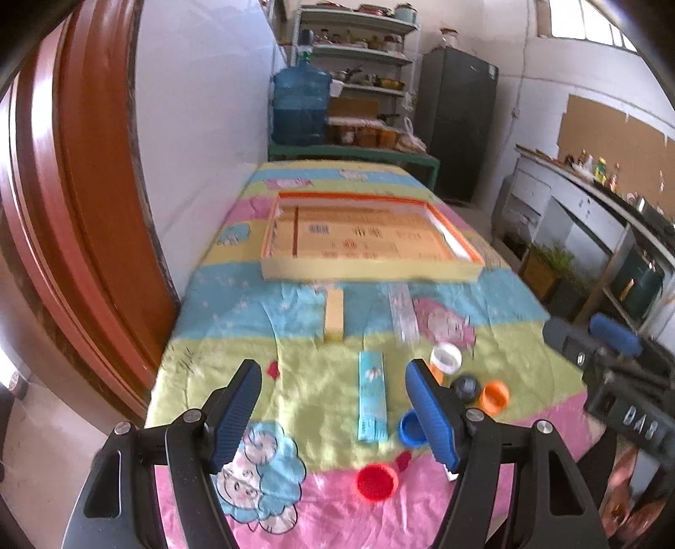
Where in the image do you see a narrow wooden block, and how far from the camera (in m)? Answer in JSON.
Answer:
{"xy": [333, 315], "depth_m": 0.251}

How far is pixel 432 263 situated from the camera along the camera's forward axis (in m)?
0.310

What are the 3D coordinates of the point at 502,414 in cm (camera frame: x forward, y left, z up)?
(18.8, -15.8, -11.2)

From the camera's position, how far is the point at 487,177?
1.983 meters

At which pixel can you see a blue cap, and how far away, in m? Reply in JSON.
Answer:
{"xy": [411, 427], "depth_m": 0.179}

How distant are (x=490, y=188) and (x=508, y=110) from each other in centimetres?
82.8

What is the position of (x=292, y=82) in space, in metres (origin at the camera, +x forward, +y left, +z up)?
(0.816, 0.176, 0.898)

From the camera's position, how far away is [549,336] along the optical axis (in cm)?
11.4

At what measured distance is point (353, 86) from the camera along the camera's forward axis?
62.99 inches

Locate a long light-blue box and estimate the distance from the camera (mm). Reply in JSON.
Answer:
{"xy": [371, 399], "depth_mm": 192}

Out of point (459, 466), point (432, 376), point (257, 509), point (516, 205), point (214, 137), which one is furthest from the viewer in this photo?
point (516, 205)

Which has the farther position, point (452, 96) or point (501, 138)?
point (501, 138)

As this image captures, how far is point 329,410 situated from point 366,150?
3.720 feet

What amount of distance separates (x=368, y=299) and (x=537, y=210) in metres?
1.438

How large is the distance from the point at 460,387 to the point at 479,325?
0.108 meters

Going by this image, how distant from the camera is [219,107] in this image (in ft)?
1.094

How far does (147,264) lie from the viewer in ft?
0.681

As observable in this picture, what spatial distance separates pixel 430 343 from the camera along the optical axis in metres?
0.251

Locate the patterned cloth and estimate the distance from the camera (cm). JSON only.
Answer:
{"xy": [295, 392], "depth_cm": 20.1}

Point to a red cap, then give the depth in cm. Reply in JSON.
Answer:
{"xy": [376, 482], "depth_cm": 14.4}

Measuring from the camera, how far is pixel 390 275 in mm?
316

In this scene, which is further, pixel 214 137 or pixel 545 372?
pixel 214 137
